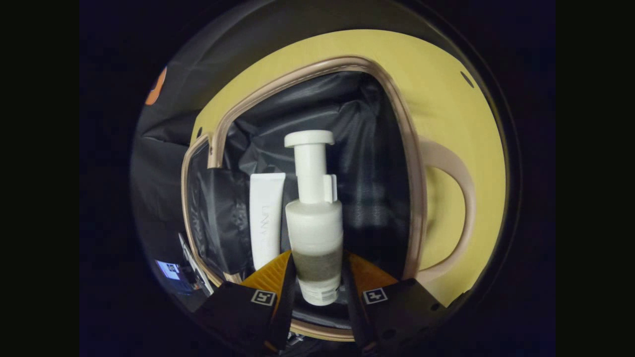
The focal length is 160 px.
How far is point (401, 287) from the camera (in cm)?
6.7
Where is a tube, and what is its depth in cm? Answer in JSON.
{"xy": [266, 218], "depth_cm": 20.7}
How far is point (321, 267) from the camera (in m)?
0.104
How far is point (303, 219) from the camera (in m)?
0.095
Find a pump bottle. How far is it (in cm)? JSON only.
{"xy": [313, 218], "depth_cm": 9.3}
